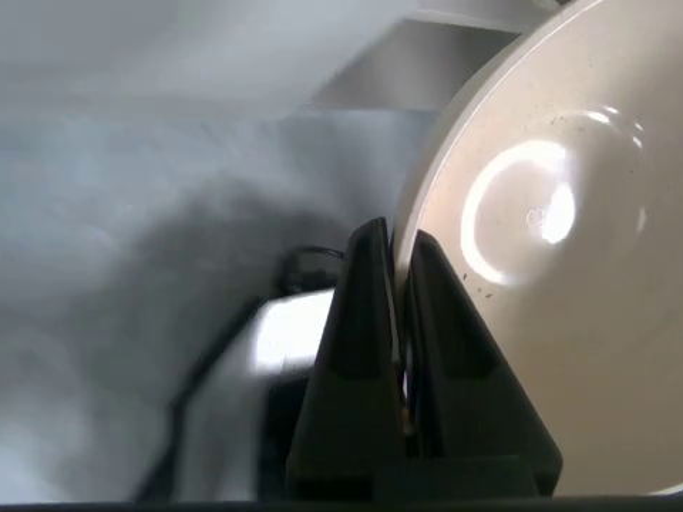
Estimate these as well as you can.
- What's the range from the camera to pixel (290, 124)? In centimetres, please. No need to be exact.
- Roughly 77 centimetres.
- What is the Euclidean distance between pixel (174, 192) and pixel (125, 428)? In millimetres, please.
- approx 367 millimetres
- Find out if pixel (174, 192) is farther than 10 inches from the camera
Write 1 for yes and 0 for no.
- 1
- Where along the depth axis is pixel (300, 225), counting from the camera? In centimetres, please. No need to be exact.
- About 79 centimetres from the camera.
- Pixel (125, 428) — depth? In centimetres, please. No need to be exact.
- Its depth is about 71 centimetres.
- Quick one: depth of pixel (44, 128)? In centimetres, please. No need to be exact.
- Its depth is about 64 centimetres.
